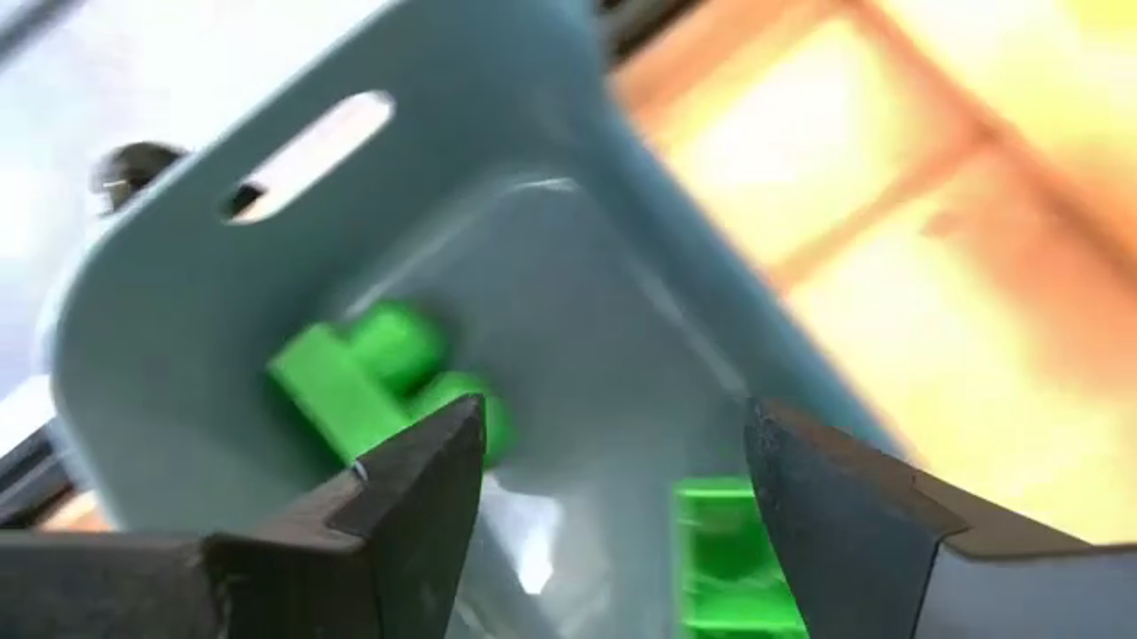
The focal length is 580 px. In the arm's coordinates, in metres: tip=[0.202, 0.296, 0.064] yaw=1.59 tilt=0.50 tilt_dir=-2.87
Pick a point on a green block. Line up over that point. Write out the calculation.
Green block: at (349, 407)
Going straight down, the gripper lands at: (637, 416)
Error right in the image ≈ -0.081 m
Error up in the image ≈ 0.004 m
Image right, in the arm's axes = (cos(yaw), sin(yaw)) = (cos(1.59), sin(1.59)) = (-0.019, 1.000)
Image up, in the arm's axes = (-sin(yaw), cos(yaw)) = (-1.000, -0.019)
Move = error right * image right + error up * image up = -0.081 * (-0.019, 1.000) + 0.004 * (-1.000, -0.019) = (-0.002, -0.081) m
Target = tip + move = (0.202, 0.296) + (-0.002, -0.081) = (0.200, 0.215) m
Length of the move = sqrt((-0.002)^2 + (-0.081)^2) = 0.081 m
Already lined up (within 0.02 m)? 0.081 >= 0.02, so no
